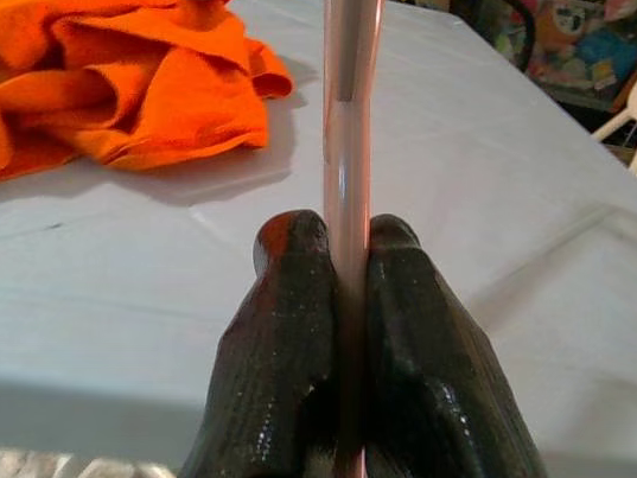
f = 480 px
The surface at (37,473) has a depth from the camera of 31.2 inches.
In camera coordinates, the surface at (346,121) has a depth of 3.0 inches.
The camera's distance to the surface at (405,146) is greater than its distance to the surface at (635,434) by 5.5 inches.
The direct distance between the surface at (112,235) and the surface at (635,434) works out to 7.3 inches.
In camera coordinates, the surface at (112,235) has a depth of 7.0 inches.
